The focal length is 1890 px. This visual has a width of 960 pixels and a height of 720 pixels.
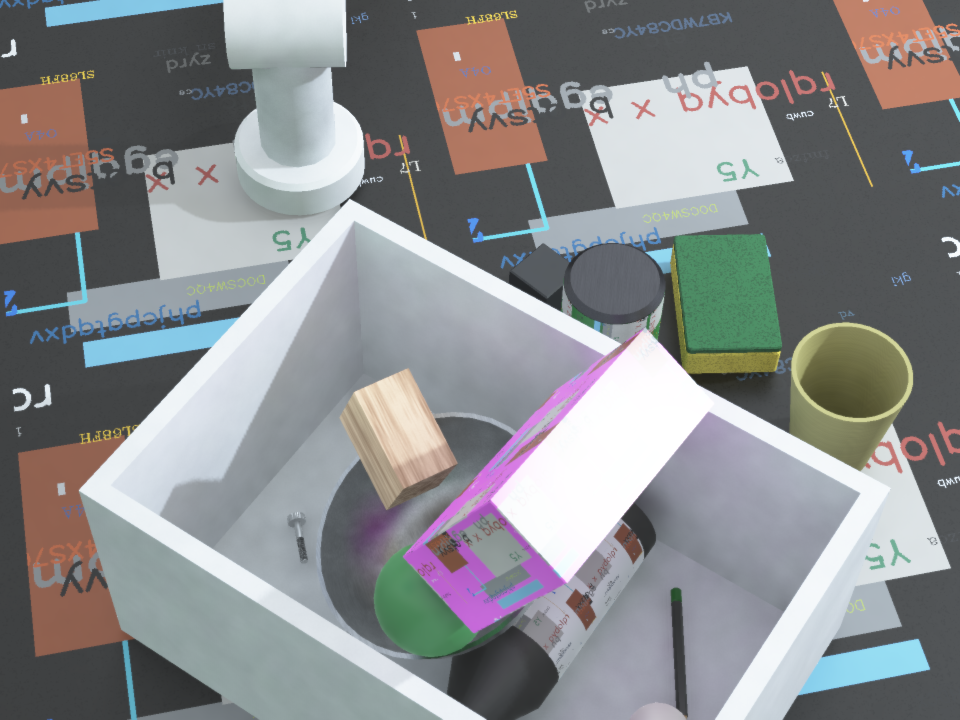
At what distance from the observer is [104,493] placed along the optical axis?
3.495 feet

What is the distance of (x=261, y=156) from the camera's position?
1.392 m

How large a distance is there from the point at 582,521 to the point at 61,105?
2.199 ft

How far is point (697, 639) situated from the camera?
3.948 feet

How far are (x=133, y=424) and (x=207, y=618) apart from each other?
24.2cm

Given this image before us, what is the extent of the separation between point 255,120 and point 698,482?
0.466m

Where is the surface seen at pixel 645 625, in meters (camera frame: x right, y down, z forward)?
(0.106, 0.170, 1.208)

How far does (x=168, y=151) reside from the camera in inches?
56.68

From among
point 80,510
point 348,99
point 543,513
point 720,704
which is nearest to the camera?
point 543,513

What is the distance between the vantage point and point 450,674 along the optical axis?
3.753 ft

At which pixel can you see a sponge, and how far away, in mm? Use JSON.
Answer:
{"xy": [725, 304], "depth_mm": 1324}

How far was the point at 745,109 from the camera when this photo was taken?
1.473m

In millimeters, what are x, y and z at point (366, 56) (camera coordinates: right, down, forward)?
(-90, -241, 1500)

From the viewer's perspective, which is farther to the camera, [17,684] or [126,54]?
[126,54]

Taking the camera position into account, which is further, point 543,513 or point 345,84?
point 345,84

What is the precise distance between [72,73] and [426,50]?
11.00 inches

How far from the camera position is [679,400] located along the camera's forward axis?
1.057 m

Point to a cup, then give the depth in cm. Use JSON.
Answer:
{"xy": [847, 387], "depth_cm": 128.2}

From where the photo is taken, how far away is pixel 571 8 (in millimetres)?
1535
